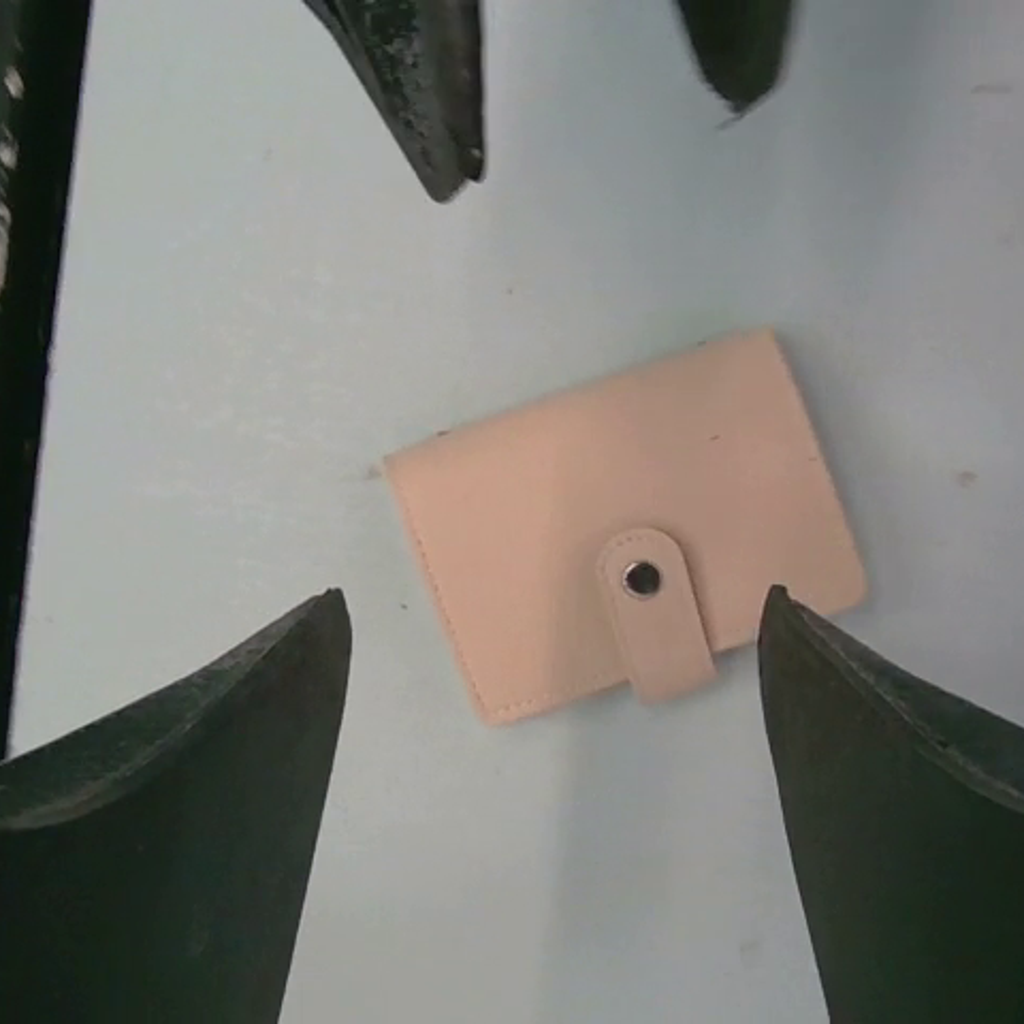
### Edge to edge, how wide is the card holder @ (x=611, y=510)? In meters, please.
about 0.104m

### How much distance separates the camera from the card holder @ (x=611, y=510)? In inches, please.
about 9.2in

